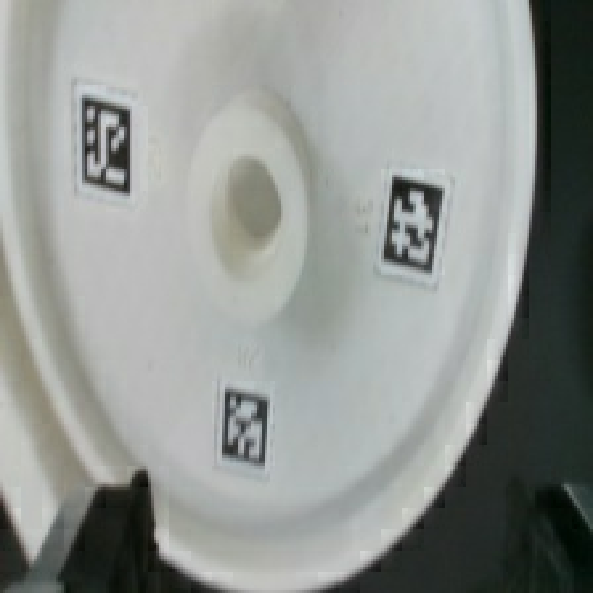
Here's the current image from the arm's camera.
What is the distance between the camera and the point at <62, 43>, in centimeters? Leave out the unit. 16.4
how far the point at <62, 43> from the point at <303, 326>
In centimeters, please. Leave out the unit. 11.5
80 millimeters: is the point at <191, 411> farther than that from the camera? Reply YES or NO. YES.
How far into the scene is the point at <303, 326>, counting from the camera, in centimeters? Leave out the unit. 18.1
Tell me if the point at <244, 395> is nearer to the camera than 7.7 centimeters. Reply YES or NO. NO.
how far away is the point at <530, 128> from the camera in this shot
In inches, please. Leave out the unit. 6.0
